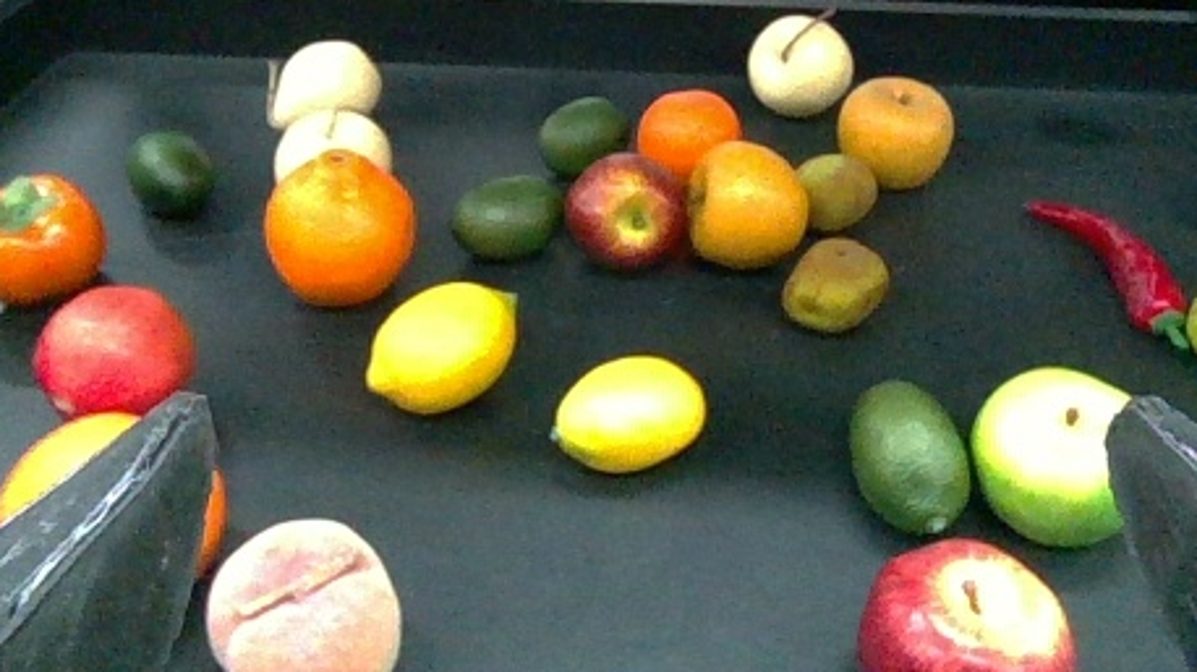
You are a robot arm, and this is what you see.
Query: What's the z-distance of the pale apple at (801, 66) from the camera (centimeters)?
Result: 95.2
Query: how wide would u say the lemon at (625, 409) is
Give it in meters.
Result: 0.089
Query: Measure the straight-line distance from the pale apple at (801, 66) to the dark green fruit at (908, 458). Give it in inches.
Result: 18.7
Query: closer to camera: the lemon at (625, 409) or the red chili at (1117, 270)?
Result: lemon
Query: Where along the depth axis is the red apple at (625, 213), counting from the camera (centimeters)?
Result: 74.3
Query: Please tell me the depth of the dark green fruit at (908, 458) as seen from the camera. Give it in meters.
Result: 0.558
